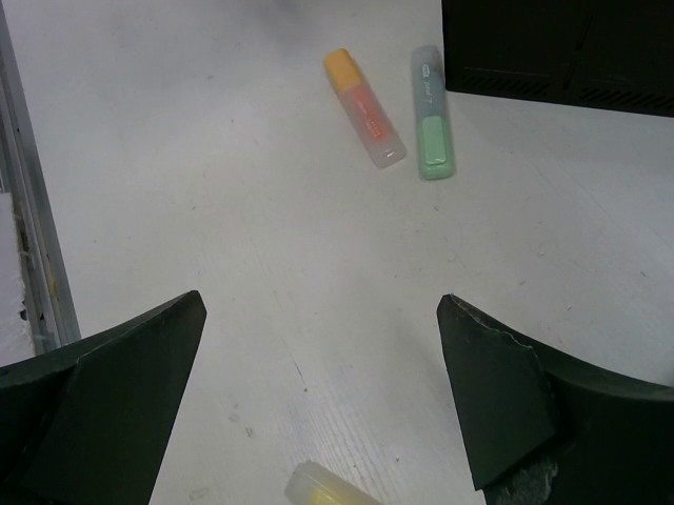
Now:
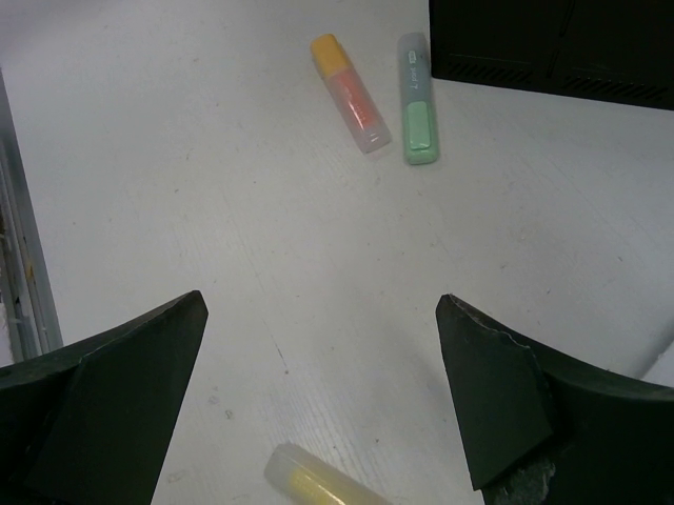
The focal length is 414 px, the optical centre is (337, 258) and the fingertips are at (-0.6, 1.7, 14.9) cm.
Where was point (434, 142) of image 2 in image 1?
[449, 157]
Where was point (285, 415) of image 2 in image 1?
[305, 433]
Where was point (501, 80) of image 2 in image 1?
[517, 92]
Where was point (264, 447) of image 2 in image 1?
[285, 465]
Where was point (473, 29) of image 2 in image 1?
[488, 44]
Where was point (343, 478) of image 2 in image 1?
[364, 497]
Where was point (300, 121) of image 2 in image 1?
[315, 137]
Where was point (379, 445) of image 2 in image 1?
[399, 464]
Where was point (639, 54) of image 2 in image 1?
[660, 65]
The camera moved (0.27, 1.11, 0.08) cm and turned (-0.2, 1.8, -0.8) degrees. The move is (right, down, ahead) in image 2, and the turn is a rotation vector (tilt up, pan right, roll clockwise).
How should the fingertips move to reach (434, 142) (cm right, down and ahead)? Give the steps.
Same point in image 1: (449, 157)
Lens distortion: small
With the camera's turn undone = (449, 157) rotated by (0.2, -1.8, 0.8) degrees = (437, 158)
Parallax in y = 158 − 142 = 16 px
Pixels from centre = 158 − 258 = -100 px
Depth = (focal length × move down − pixels from centre × move ahead) / parallax = (414 × 1.11 − (-100) × 0.08) / 16 = (459.54 − (-8)) / 16 = 467.54 / 16 = 29.2 cm
Right of the camera = (x − centre x) × depth / focal length = (434 − 337) × 29.2 / 414 = 6.8 cm
Down from the camera = (y − centre y) × depth / focal length = (142 − 258) × 29.2 / 414 = -8.2 cm
Offset = (right, down, depth) − fingertips = (6.8, -8.2, 29.2) − (-0.6, 1.7, 14.9) = (7.4, -9.9, 14.3) cm
Would closing now pinch that exact spot? no
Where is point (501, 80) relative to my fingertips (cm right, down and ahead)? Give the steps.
Same point in image 1: (517, 92)
Lens distortion: small
With the camera's turn undone = (517, 92) rotated by (0.2, -1.8, 0.8) degrees = (504, 95)
Parallax in y = 95 − 80 = 15 px
Pixels from centre = 95 − 258 = -163 px
Depth = (focal length × move down − pixels from centre × move ahead) / parallax = (414 × 1.11 − (-163) × 0.08) / 15 = (459.54 − (-13.04)) / 15 = 472.58 / 15 = 31.5 cm
Right of the camera ≈ 12.7 cm
Down from the camera ≈ -13.7 cm
Offset = (right, down, depth) − fingertips = (12.7, -13.7, 31.5) − (-0.6, 1.7, 14.9) = (13.3, -15.4, 16.6) cm
Would closing now pinch that exact spot? no
